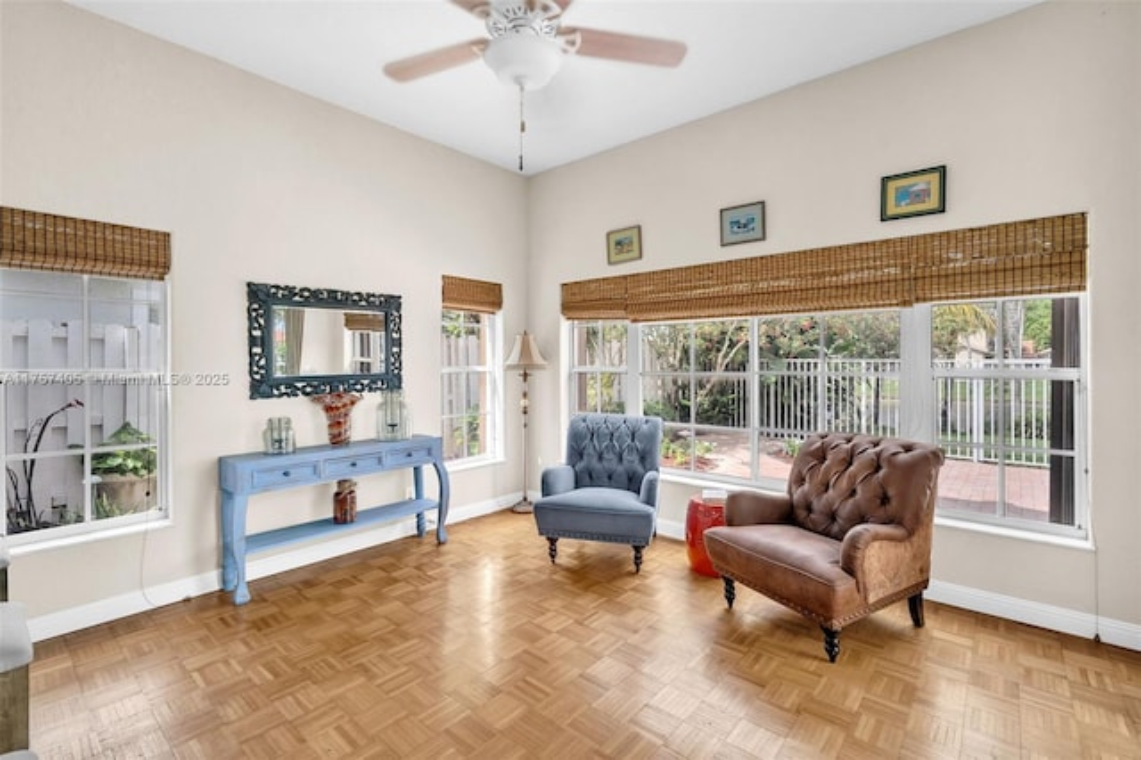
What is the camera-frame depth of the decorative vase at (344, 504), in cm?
366.4
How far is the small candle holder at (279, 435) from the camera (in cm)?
341.4
